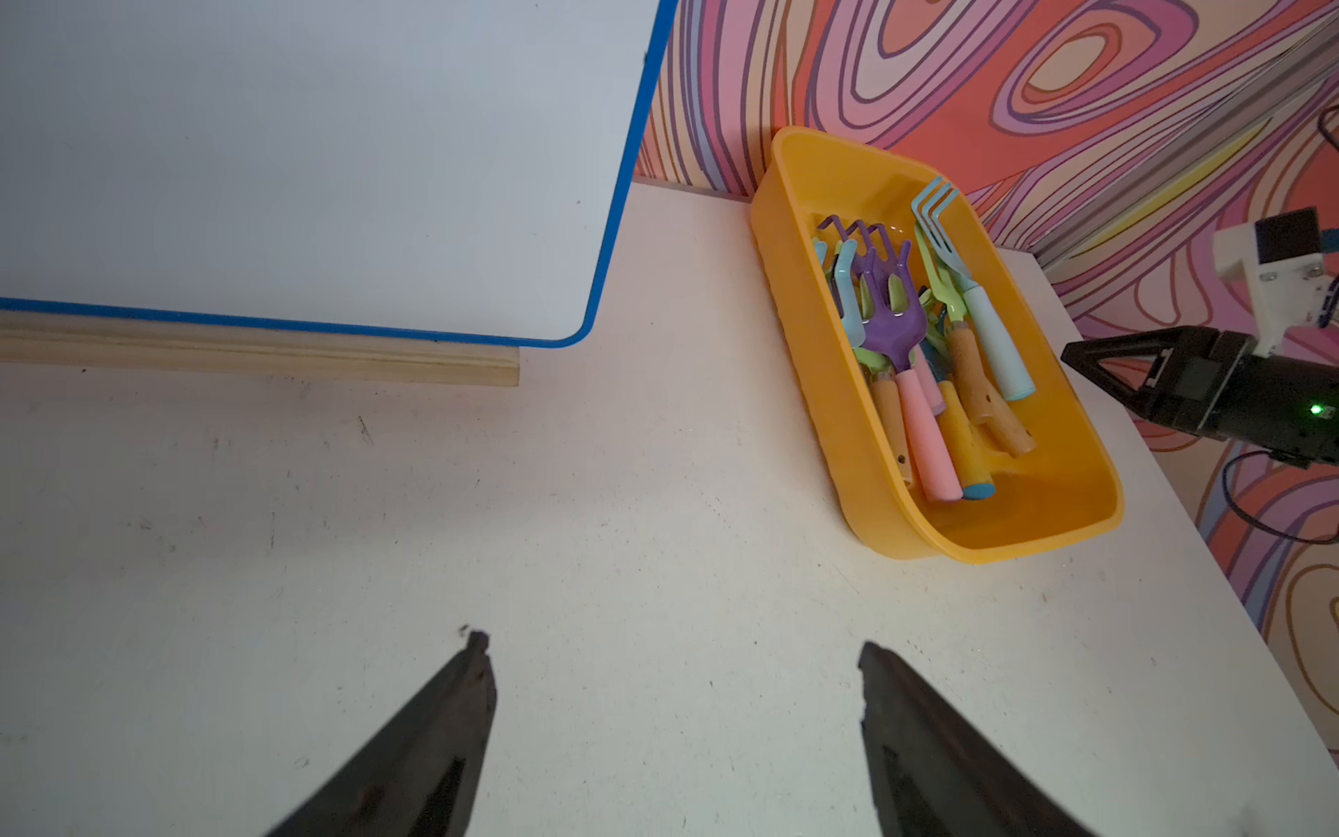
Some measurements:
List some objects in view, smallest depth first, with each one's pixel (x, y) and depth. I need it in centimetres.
1. whiteboard with blue edge: [439, 169], 17.1 cm
2. wooden strip: [404, 352], 22.6 cm
3. yellow plastic bin: [1066, 491], 38.8 cm
4. purple garden hand fork: [895, 335], 41.0 cm

